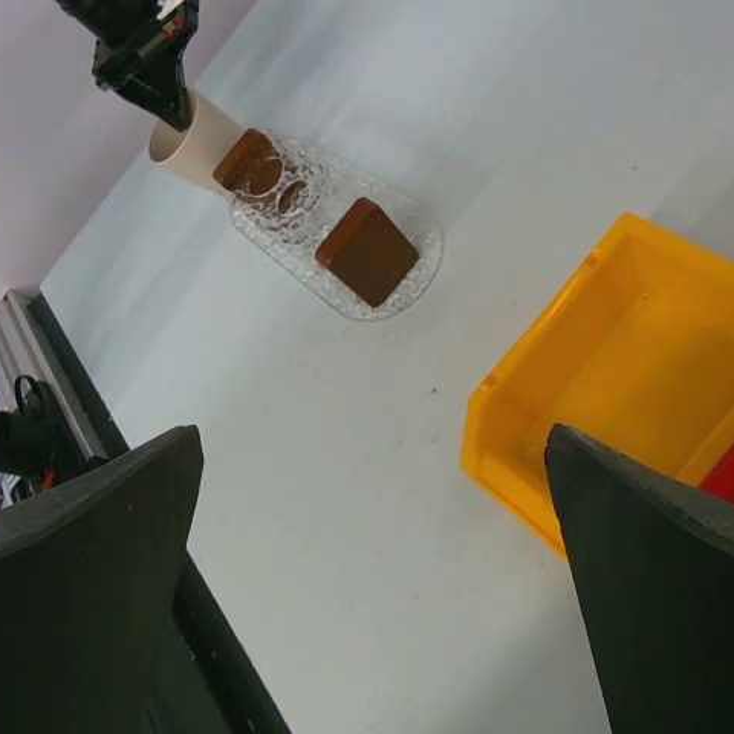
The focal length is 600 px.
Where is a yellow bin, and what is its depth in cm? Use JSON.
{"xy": [667, 343], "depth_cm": 37.8}
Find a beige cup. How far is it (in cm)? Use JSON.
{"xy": [188, 153], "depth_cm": 53.2}
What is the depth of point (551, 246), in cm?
44.4
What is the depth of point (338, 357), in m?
0.508
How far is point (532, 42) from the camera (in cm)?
51.9
